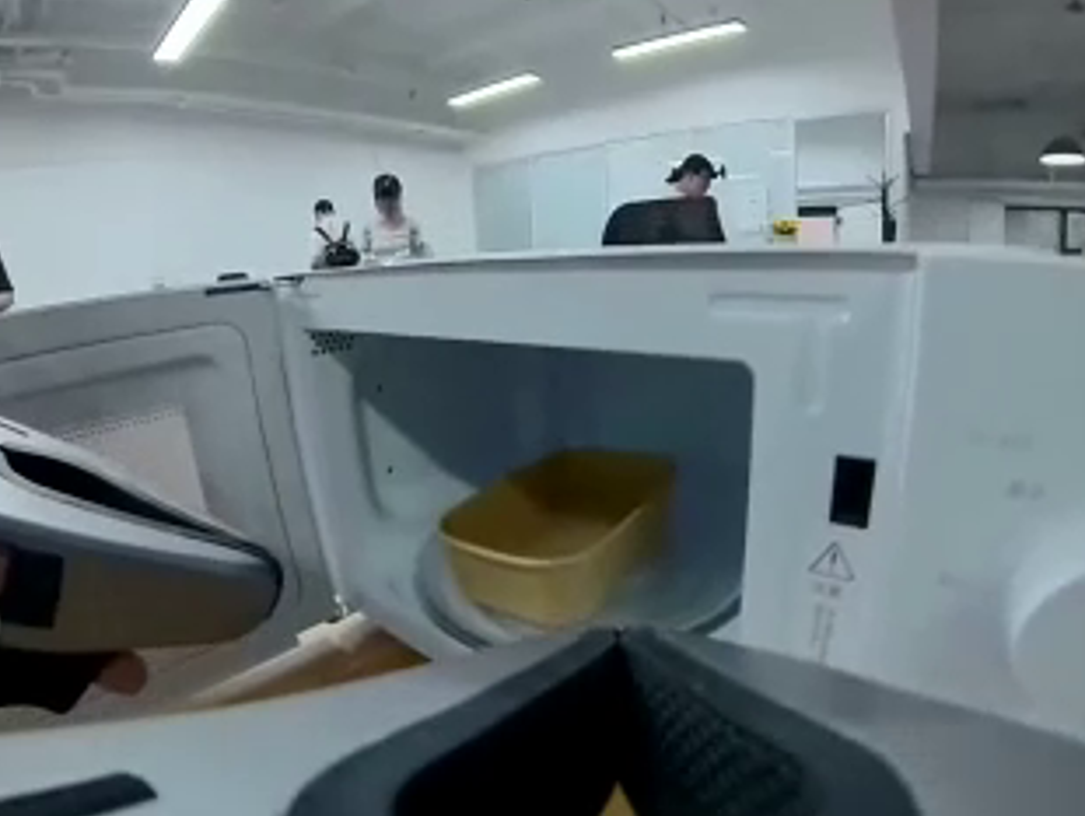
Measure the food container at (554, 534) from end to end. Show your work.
Actual size ≈ 14.9 cm
Endpoints: (462, 590), (674, 483)
Size in pixels = √((674 − 462)² + (590 − 483)²) = 237 px
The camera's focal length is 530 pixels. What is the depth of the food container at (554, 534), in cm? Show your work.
Distance = focal length × actual size / size in pixels = 530 × 14.9 / 237 = 33.3 cm
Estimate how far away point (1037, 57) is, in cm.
340.1
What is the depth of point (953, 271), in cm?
11.2
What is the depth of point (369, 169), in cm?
564.2
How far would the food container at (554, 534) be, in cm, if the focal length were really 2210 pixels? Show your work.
Distance = focal length × actual size / size in pixels = 2210 × 14.9 / 237 = 138.9 cm
